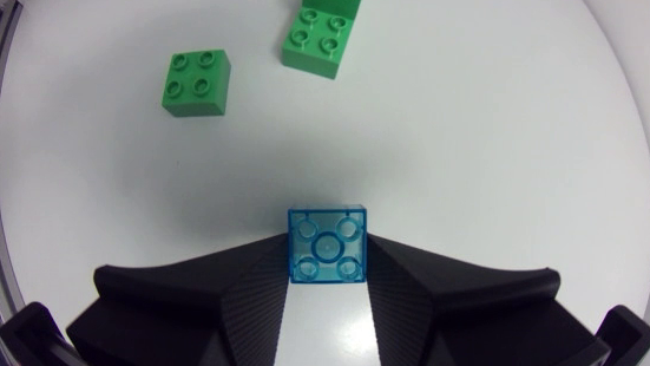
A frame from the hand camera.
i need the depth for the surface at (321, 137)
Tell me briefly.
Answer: Close to 14.1 centimeters.
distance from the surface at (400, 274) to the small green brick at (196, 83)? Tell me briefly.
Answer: About 12.1 centimeters apart.
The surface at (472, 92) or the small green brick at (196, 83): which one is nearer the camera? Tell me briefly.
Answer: Looks like the small green brick at (196, 83).
